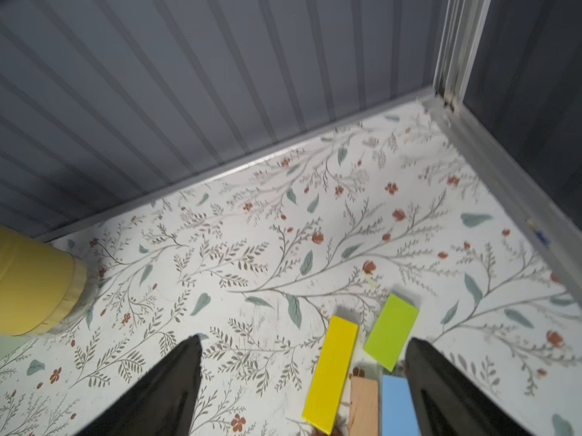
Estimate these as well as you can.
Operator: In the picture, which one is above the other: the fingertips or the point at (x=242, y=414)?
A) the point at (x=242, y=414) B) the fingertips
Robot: B
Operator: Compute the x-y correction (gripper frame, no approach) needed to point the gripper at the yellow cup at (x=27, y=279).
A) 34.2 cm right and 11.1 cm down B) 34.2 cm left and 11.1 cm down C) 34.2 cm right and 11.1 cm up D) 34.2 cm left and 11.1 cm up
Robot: B
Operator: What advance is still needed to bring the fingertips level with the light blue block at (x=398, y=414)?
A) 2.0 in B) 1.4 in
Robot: A
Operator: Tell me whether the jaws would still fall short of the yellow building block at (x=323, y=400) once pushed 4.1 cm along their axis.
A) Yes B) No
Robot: A
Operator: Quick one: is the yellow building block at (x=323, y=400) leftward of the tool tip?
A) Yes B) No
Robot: B
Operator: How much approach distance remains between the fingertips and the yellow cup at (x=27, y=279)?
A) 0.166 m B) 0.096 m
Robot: A
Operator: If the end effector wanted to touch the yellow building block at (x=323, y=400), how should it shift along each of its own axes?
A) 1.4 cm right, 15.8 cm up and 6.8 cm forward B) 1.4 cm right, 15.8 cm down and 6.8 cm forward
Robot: B
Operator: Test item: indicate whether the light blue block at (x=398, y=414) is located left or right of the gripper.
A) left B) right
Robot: B
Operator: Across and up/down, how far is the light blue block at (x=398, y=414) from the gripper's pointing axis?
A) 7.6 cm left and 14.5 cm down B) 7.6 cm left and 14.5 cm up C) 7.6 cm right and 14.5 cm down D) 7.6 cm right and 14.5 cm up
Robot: C
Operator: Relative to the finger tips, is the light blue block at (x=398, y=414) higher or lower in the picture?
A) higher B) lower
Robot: B
